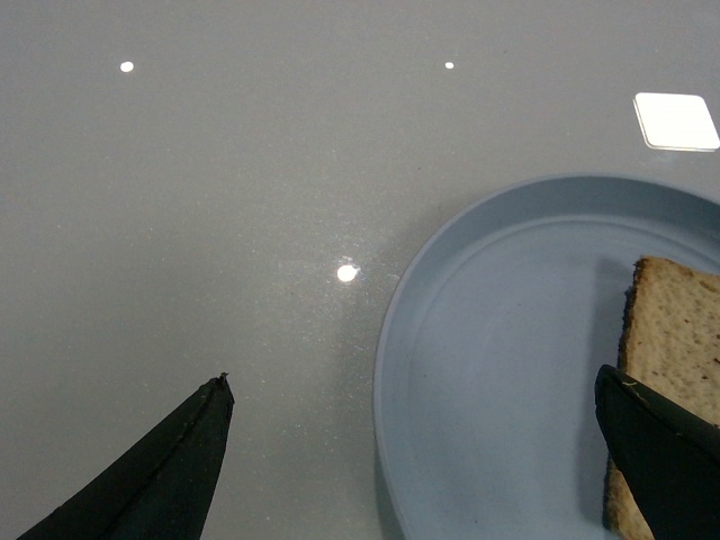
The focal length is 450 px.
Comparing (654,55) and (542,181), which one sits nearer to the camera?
(542,181)

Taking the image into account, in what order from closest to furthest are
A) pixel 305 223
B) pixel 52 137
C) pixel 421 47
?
pixel 305 223 < pixel 52 137 < pixel 421 47

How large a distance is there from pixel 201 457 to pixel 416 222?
0.160m

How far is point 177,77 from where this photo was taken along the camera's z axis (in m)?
0.275

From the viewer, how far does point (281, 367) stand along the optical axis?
190 millimetres

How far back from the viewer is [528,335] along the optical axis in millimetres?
191

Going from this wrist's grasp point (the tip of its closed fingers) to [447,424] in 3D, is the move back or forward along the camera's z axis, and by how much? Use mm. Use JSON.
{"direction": "forward", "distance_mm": 71}

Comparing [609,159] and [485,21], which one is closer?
[609,159]

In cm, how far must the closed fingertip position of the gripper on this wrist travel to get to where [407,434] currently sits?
7.7

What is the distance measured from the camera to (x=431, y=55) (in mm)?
282

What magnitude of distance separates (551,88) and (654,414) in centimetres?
24.0

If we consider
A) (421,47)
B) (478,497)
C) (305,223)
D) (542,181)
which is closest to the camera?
(478,497)

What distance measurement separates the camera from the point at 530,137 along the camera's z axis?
250 mm

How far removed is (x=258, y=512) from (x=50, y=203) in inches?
7.41

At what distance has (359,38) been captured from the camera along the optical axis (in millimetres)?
291

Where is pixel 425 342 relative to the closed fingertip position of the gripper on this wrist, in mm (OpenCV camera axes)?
(18, 6, 83)

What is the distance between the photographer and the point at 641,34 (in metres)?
0.294

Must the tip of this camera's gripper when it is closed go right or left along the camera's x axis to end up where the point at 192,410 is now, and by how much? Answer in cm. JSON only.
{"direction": "left", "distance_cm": 4.0}

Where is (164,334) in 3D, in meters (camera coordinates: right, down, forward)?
(-0.087, 0.026, 0.198)

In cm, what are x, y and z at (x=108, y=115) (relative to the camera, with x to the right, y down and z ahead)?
(-14.7, -9.4, 26.0)

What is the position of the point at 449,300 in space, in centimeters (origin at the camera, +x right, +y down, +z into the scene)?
(3.8, 1.1, 19.3)

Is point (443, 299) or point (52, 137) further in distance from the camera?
point (52, 137)

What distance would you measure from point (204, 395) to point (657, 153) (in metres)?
0.267

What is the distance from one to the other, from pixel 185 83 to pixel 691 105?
0.302 metres

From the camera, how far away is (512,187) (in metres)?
0.190

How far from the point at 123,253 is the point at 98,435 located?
0.279ft

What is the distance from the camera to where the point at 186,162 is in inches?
9.55
